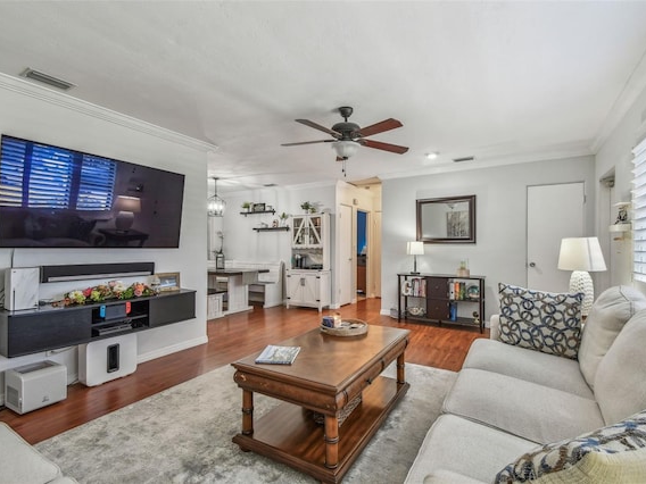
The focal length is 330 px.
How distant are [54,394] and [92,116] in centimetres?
241

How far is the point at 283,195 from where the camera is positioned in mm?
7234

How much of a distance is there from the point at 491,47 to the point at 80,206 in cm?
345

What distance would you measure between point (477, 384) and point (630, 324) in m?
0.77

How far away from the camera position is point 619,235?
333 centimetres

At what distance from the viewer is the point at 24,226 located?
2.59 m

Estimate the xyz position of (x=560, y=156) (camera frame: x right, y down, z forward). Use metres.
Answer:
(3.23, -1.17, 4.47)

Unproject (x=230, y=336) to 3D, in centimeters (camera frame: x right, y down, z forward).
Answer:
(-125, 128, 445)

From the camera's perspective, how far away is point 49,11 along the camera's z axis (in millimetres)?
1856

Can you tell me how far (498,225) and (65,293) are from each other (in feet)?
17.5

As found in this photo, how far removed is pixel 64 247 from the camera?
2832 millimetres

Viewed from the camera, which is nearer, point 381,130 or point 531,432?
point 531,432

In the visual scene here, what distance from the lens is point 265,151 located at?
14.7ft

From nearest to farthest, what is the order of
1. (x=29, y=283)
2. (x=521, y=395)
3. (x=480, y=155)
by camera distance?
(x=521, y=395), (x=29, y=283), (x=480, y=155)

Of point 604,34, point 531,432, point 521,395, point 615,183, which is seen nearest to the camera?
point 531,432

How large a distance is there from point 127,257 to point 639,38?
4442 millimetres

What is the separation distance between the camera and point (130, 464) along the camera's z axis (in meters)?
1.85

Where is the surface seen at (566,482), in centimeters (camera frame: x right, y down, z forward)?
(41, 40, 55)

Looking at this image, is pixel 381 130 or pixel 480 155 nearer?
pixel 381 130

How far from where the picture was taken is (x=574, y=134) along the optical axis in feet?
12.5

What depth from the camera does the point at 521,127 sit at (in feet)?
11.9

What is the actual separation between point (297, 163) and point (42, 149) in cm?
312

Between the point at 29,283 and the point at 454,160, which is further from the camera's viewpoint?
the point at 454,160
